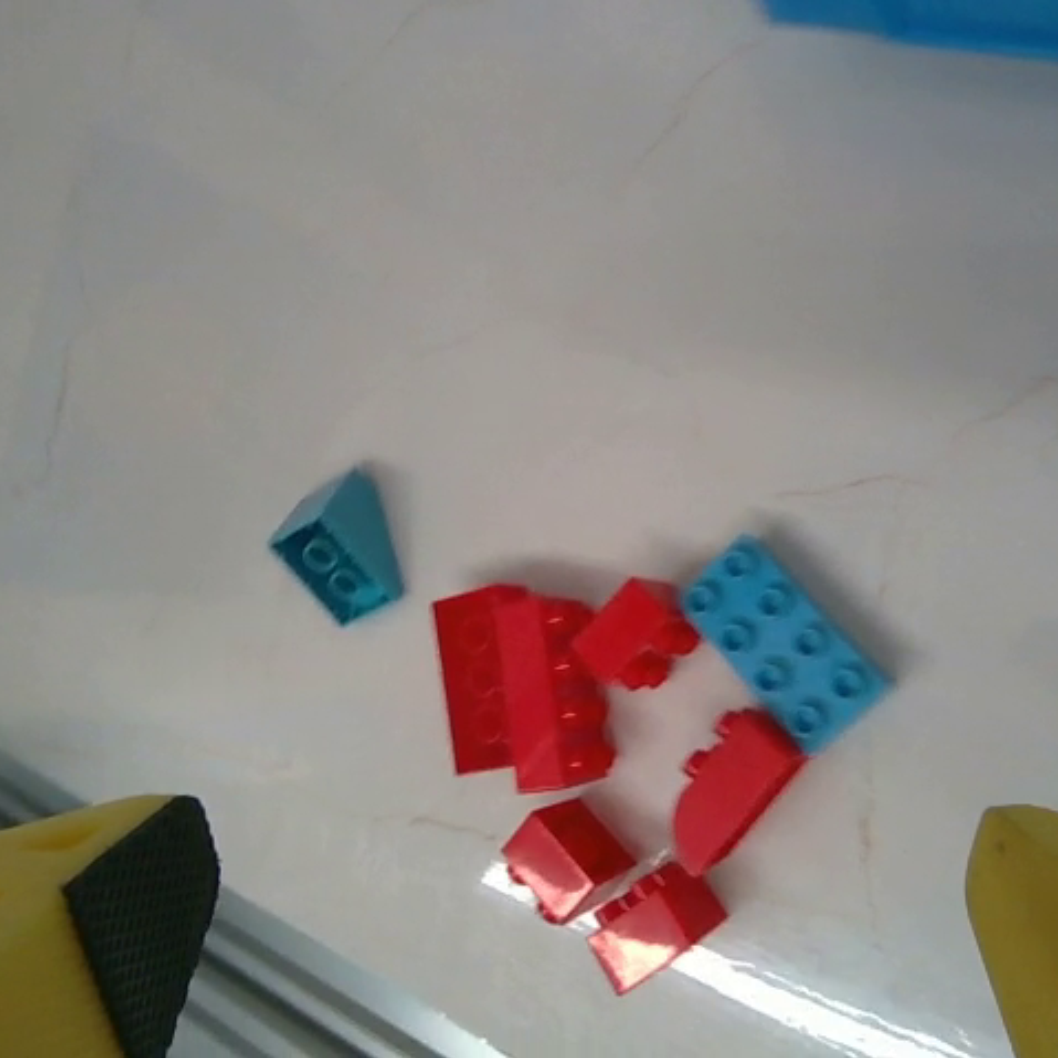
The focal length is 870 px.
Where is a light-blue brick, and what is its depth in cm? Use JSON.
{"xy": [785, 641], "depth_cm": 26.1}
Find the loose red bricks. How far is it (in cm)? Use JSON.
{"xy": [535, 690], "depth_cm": 28.7}
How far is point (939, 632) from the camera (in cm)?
25.9
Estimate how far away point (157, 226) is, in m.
0.470
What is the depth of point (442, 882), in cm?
33.1
